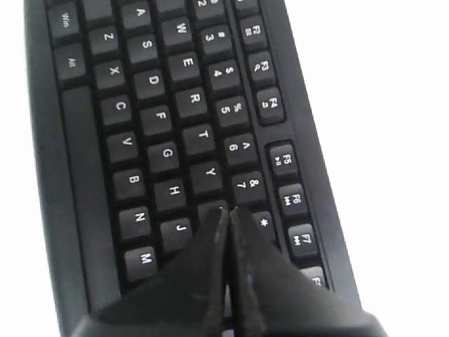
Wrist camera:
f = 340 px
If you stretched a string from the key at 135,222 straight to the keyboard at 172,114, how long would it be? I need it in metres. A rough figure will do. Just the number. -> 0.06
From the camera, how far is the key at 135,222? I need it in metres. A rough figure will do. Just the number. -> 0.16
